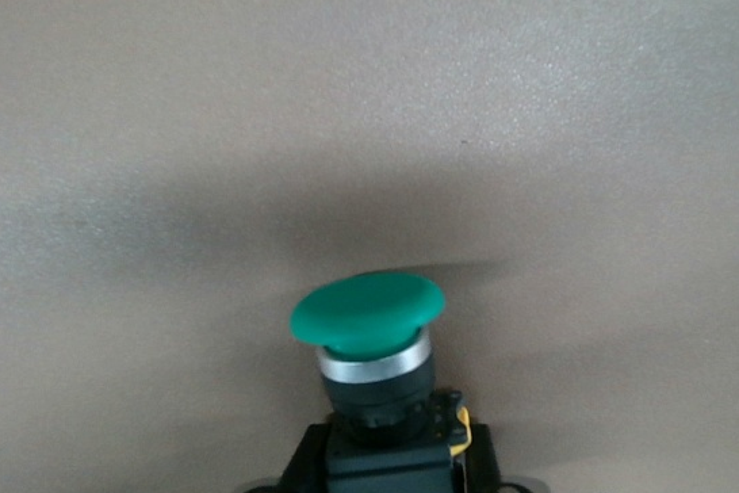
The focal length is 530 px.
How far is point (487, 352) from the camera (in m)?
0.153
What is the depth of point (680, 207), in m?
0.145
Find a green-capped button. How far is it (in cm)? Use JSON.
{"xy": [364, 316], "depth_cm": 12.7}
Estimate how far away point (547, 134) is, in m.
0.140
